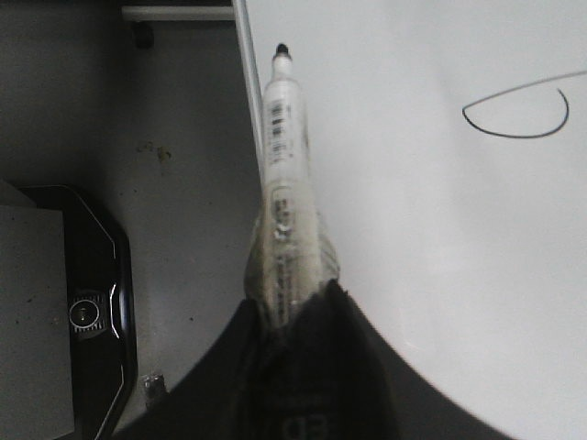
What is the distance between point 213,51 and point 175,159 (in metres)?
0.303

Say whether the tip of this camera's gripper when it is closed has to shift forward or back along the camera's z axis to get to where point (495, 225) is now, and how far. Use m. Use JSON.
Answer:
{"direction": "forward", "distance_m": 0.160}

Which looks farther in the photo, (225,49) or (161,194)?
(225,49)

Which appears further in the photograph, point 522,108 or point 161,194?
point 161,194

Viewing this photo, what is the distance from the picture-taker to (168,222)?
105.6 centimetres

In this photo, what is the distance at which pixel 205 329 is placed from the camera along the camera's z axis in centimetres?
103.1

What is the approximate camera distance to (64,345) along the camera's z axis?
0.776 metres

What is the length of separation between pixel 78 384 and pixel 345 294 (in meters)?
0.865

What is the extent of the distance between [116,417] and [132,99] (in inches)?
27.78

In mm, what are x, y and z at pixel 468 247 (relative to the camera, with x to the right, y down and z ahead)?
(112, 24, 287)

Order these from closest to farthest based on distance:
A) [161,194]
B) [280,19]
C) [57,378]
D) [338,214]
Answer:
1. [338,214]
2. [280,19]
3. [57,378]
4. [161,194]

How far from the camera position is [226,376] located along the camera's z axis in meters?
0.079

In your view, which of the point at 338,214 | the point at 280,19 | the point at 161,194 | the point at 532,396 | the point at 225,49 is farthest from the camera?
the point at 225,49

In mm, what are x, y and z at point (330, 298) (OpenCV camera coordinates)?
(10, 22, 110)

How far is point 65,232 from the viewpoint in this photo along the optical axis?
85.4cm

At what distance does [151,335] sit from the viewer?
1.001m

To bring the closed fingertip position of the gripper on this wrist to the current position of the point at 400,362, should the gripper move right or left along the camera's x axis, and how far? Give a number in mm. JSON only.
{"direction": "right", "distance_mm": 17}

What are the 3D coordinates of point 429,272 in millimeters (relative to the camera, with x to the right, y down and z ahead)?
(94, 43, 305)

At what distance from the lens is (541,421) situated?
0.256m

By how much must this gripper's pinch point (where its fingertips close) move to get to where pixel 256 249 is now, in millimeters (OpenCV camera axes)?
(-13, -21, 9)

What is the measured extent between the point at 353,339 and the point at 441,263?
0.746 feet

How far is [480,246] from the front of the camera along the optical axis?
11.12 inches

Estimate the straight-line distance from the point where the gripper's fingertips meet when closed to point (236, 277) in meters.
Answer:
0.968

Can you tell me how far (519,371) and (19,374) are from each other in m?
0.632

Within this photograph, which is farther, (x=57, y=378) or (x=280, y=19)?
(x=57, y=378)

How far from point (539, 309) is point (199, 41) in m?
1.094

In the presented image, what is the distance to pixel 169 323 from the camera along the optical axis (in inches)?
39.96
